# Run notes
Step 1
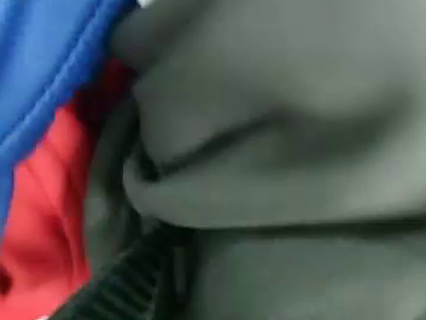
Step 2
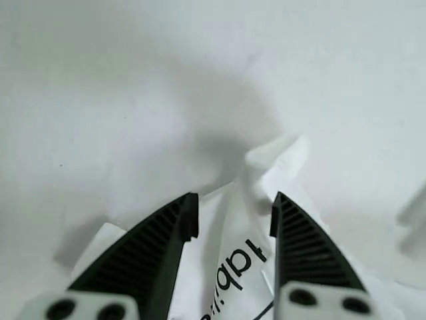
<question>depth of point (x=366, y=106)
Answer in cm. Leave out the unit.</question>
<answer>18.7</answer>
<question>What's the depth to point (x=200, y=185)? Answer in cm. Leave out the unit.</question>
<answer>19.0</answer>
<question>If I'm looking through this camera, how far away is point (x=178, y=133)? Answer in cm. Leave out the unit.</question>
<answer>18.1</answer>
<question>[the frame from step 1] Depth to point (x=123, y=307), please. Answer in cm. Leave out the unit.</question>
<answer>10.0</answer>
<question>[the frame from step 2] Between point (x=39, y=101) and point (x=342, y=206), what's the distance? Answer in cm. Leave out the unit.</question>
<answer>19.8</answer>
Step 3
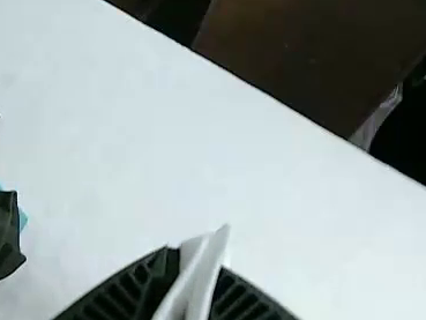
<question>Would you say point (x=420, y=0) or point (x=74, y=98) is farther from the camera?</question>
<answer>point (x=420, y=0)</answer>
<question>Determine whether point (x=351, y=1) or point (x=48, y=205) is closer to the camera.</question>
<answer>point (x=48, y=205)</answer>
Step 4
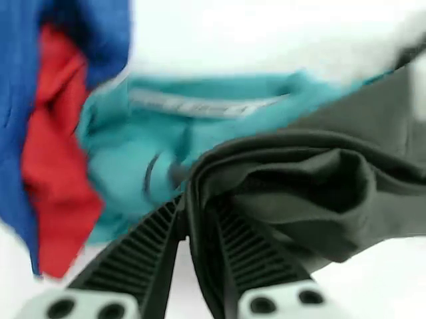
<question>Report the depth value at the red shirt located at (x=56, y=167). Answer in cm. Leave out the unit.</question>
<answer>19.6</answer>
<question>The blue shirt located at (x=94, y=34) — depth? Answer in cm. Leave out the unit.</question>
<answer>20.8</answer>
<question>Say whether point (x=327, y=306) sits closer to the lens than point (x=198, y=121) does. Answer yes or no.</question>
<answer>Yes.</answer>
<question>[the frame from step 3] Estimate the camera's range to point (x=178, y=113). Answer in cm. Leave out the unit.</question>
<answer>52.4</answer>
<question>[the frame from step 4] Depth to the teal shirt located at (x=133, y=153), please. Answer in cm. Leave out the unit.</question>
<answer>20.1</answer>
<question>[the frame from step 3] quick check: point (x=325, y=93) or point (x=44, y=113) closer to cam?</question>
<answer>point (x=44, y=113)</answer>
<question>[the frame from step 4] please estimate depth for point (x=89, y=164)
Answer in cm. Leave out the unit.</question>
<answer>21.3</answer>
